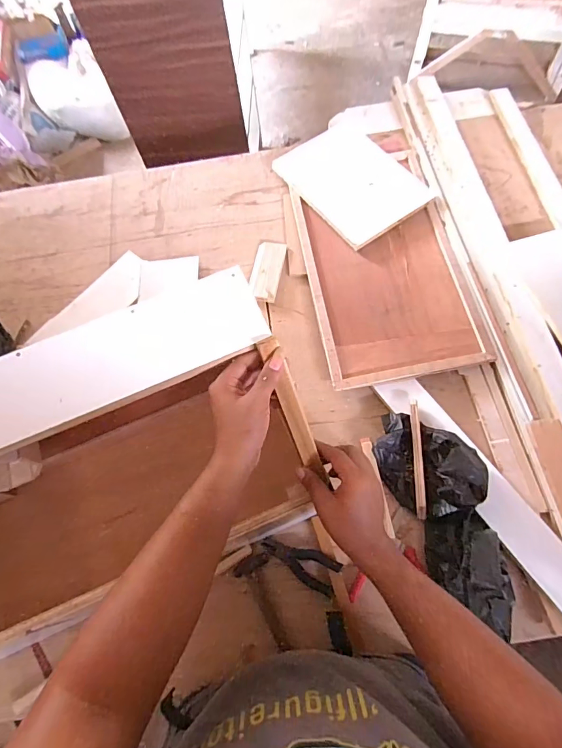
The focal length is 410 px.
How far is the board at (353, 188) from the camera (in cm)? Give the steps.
Opposite edges: (308, 141), (397, 225)
Real span ~ 30.8 cm
Apparent span = sqrt((397 - 308)**2 + (225 - 141)**2) = 122 px
Depth = focal length * real span / apparent span = 410 * 30.8 / 122 = 103.5 cm
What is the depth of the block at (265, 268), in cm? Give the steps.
Opposite edges: (275, 242), (259, 301)
Real span ~ 14.6 cm
Apparent span = sqrt((275 - 259)**2 + (301 - 242)**2) = 61 px
Depth = focal length * real span / apparent span = 410 * 14.6 / 61 = 98.1 cm
